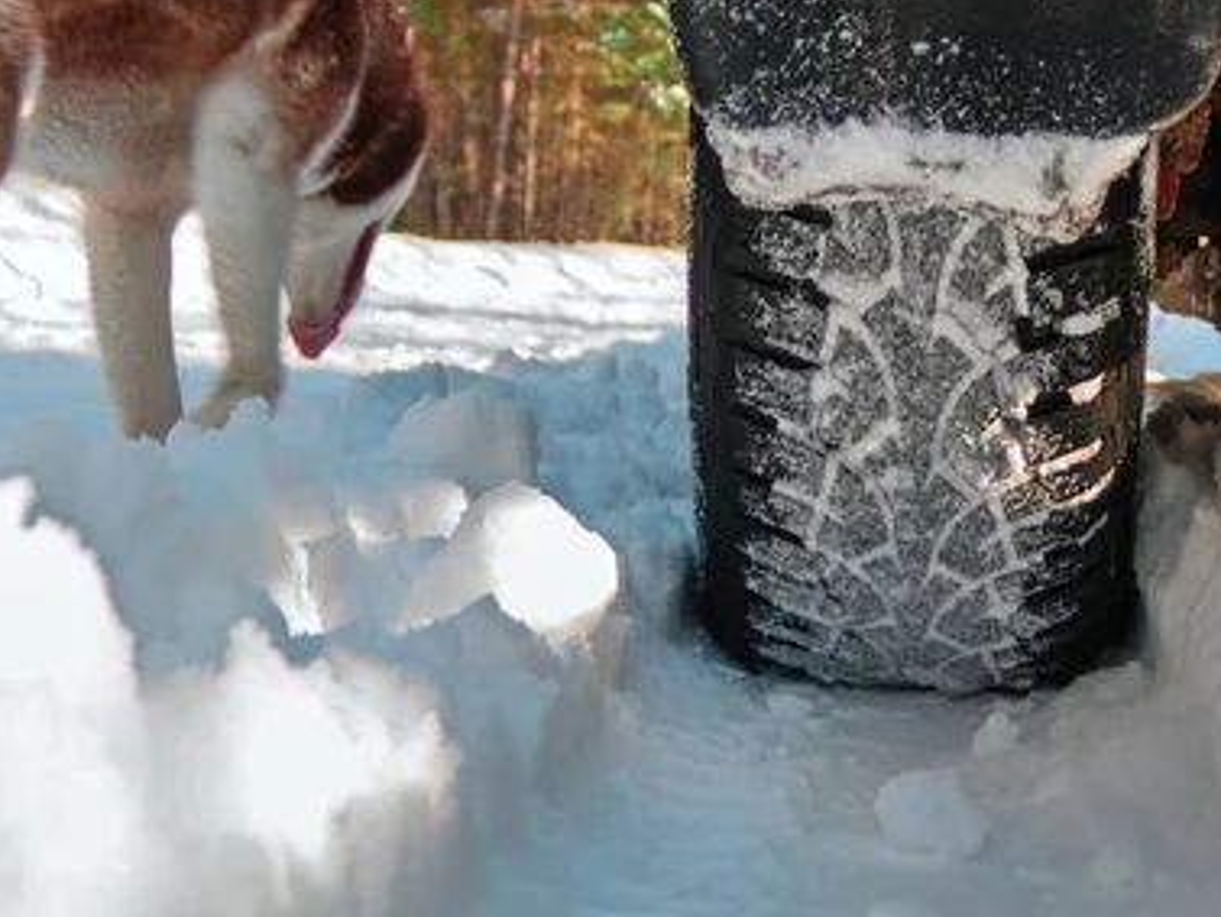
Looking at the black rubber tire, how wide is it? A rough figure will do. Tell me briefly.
Just about 28 cm.
